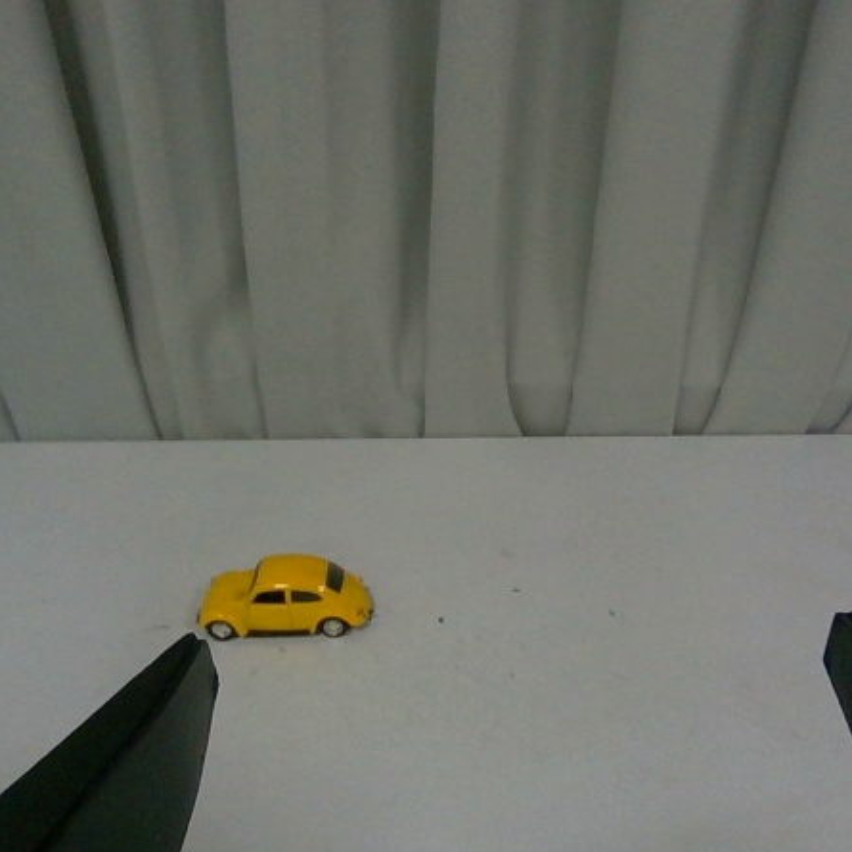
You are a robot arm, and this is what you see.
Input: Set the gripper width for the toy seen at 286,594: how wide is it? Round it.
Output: Close to 4 centimetres.
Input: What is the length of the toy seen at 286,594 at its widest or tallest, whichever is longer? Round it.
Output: I make the toy seen at 286,594 about 10 centimetres.
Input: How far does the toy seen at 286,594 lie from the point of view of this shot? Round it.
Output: Looks like 43 centimetres.
